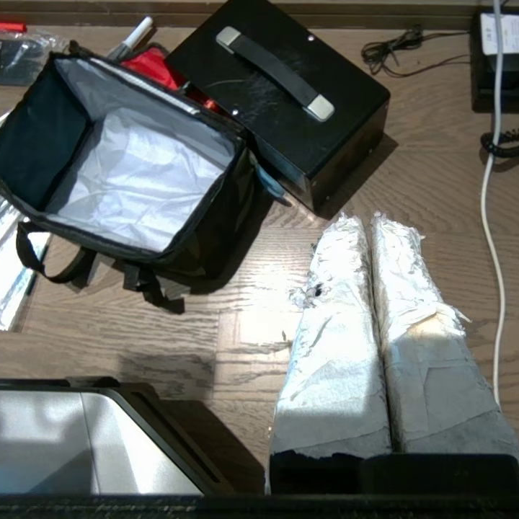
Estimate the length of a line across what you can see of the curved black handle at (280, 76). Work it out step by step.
True span ~ 19.0 cm
Endpoints: (221, 30), (331, 115)
Apparent span = sqrt((331 - 221)**2 + (115 - 30)**2) = 139 px
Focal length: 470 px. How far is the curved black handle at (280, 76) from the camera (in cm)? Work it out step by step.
Distance = focal length * true span / apparent span = 470 * 19.0 / 139 = 64.2 cm
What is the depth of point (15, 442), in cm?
42.6
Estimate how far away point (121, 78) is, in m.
0.633
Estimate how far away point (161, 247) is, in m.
0.701
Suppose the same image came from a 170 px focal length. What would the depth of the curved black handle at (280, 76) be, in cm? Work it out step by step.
Distance = focal length * true span / apparent span = 170 * 19.0 / 139 = 23.2 cm
